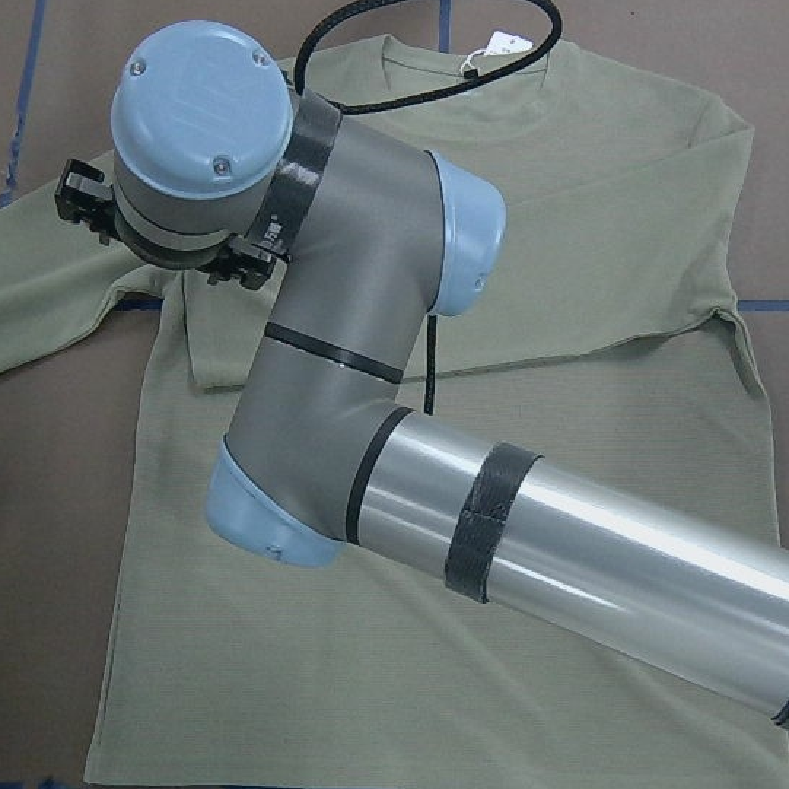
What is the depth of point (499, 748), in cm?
75.8
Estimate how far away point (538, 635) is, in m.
0.796
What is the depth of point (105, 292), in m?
0.887
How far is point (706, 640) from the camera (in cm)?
45.0
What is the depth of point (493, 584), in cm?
48.3
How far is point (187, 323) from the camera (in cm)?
88.5
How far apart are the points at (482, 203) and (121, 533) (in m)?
0.466
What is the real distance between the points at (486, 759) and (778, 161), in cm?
60.3
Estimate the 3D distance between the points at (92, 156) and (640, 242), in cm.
51.2
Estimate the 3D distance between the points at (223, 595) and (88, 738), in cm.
14.2
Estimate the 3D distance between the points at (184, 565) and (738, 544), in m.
0.499
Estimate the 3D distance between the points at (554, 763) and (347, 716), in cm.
15.9
